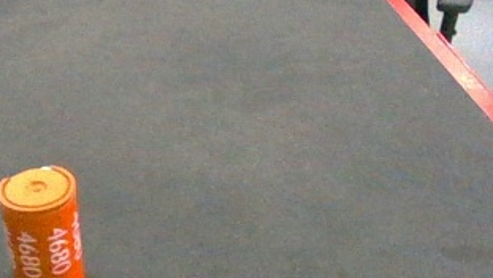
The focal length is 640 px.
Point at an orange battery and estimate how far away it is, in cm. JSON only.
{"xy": [42, 239], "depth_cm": 36.3}
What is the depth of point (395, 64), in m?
0.763
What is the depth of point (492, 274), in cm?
43.4
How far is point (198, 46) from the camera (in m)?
0.794
